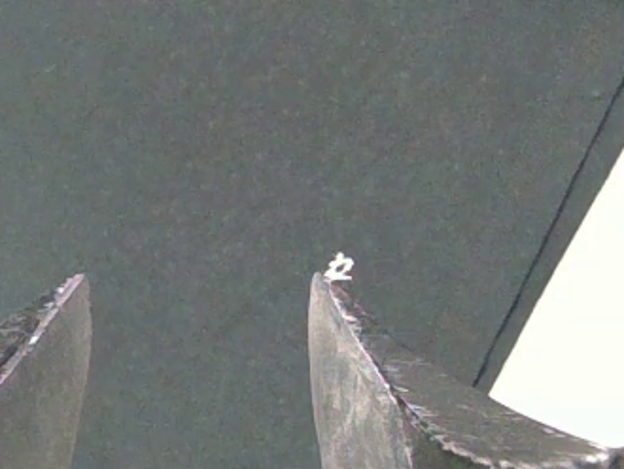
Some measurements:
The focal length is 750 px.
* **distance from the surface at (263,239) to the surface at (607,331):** 14cm
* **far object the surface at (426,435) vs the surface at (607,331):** the surface at (607,331)
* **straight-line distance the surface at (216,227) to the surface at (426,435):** 26cm
